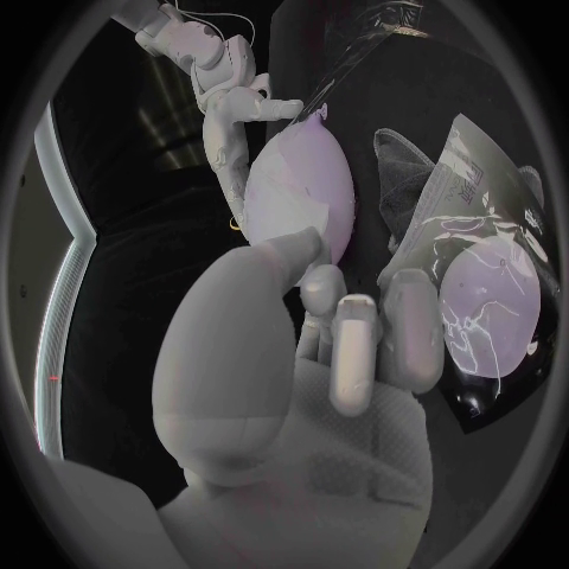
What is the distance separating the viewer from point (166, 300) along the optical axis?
715mm

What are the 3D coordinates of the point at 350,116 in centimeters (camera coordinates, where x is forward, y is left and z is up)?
(16.7, -8.9, 18.9)

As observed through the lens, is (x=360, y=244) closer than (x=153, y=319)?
Yes

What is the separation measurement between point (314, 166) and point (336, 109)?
0.14 meters

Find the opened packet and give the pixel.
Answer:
[488, 311]

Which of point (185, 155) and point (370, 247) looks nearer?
point (370, 247)

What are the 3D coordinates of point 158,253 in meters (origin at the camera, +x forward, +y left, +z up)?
(0.824, 0.813, 0.165)

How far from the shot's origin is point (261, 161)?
16.1cm

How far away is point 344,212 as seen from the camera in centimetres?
16.5

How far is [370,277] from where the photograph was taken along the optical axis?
0.21 meters

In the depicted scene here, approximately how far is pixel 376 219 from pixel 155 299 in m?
0.99

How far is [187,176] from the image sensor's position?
99.5cm

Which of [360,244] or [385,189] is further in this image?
[360,244]

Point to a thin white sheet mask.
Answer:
(285, 196)

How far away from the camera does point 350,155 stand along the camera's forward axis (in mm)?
190

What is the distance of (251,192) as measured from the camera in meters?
0.17

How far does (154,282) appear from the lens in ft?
2.44

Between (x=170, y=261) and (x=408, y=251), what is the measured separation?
41.84 inches

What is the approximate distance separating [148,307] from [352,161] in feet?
3.29
